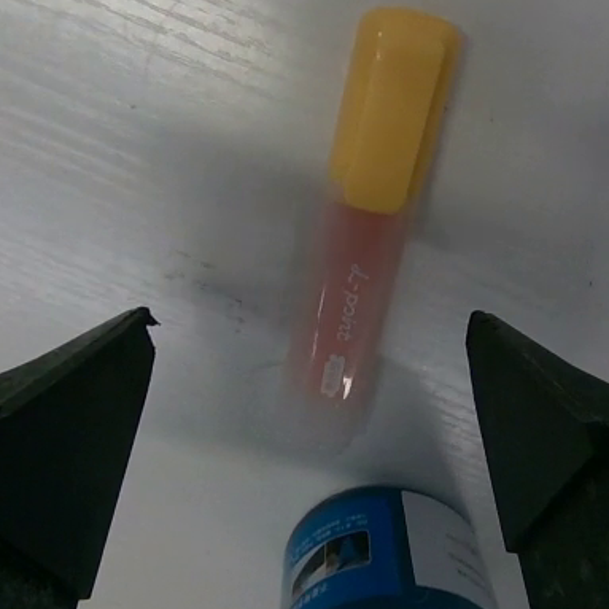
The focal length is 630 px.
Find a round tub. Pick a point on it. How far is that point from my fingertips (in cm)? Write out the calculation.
Where the fingertips would meet: pixel (307, 327), depth ≈ 14.9 cm
Round tub: pixel (390, 562), depth ≈ 16.6 cm
Forward = object depth − fingertip depth = 16.6 − 14.9 = 1.7 cm
Right of the fingertips ≈ 2.2 cm
Down from the fingertips ≈ 6.5 cm
Distance = √(forward² + right² + down²) = √(1.7² + 2.2² + 6.5²) = 7.1 cm
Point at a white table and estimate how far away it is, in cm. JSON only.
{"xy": [48, 61], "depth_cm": 14.9}
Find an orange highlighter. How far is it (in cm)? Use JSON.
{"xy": [360, 267], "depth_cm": 16.0}
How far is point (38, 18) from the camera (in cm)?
14.6
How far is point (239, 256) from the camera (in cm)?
16.8
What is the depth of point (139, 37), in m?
0.15
